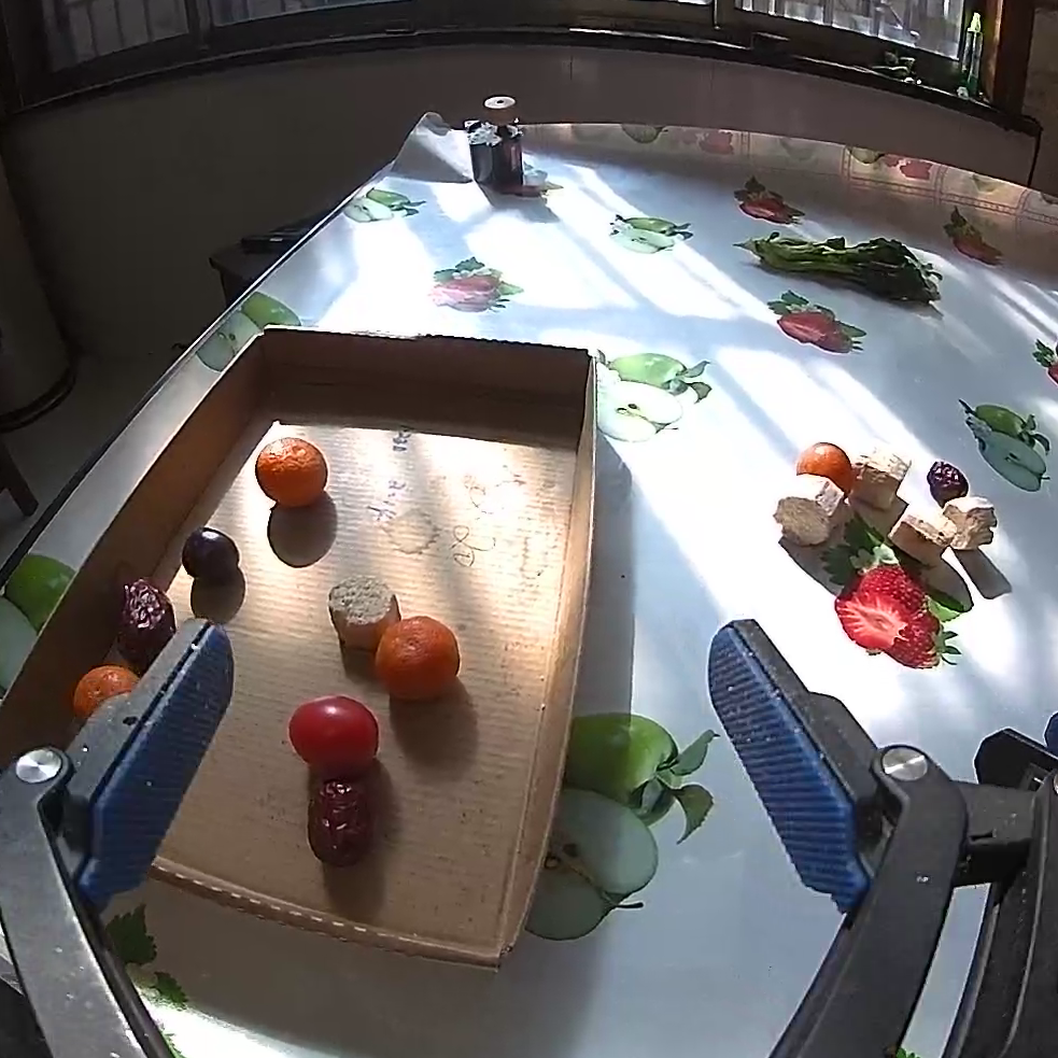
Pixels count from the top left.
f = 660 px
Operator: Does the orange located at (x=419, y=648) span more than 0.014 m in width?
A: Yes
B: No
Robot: A
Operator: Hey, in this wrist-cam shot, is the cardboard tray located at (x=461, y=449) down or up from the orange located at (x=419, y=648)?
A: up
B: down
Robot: A
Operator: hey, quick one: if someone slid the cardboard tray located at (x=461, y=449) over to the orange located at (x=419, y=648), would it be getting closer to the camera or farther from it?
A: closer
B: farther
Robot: A
